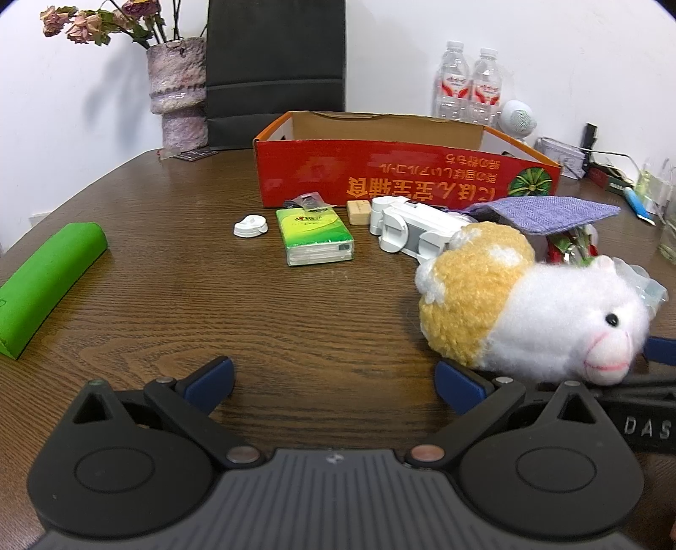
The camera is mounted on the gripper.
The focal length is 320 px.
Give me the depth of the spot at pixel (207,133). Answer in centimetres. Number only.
53.8

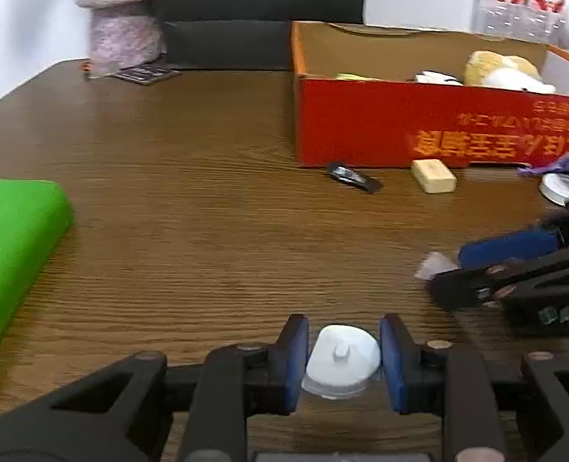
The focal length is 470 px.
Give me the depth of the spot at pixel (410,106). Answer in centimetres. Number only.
30.8

